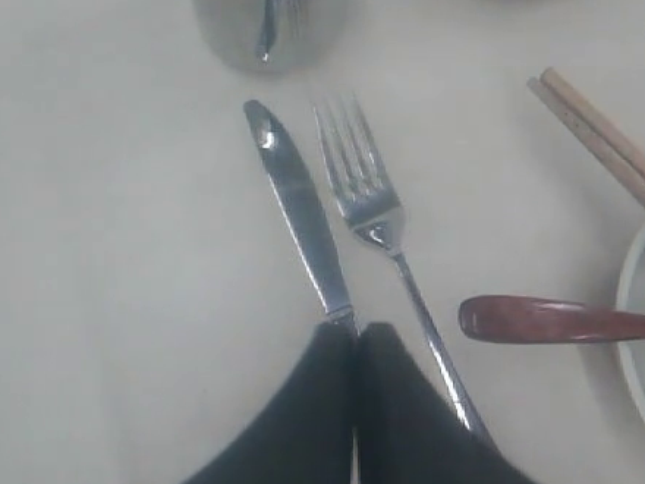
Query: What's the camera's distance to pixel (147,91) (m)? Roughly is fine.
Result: ~0.33 meters
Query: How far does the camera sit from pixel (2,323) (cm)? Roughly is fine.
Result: ~30 centimeters
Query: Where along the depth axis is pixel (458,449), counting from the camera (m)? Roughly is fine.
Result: ~0.08 meters
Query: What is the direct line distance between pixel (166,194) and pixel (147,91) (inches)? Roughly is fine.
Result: ~2 inches
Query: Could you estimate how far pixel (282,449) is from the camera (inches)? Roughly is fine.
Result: ~3 inches
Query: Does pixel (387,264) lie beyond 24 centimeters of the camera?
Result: yes
